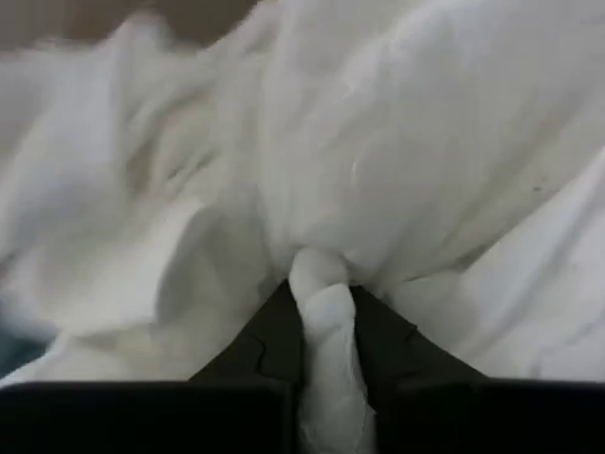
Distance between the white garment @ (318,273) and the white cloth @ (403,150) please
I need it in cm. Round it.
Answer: Straight line: 4 cm.
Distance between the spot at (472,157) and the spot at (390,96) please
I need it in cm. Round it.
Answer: Straight line: 3 cm.
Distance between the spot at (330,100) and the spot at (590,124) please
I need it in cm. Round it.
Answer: Straight line: 7 cm.
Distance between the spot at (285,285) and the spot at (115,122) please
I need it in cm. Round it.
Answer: Straight line: 8 cm.
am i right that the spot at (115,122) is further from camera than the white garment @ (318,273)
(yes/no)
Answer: yes
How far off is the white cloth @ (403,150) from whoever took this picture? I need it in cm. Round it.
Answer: About 11 cm.
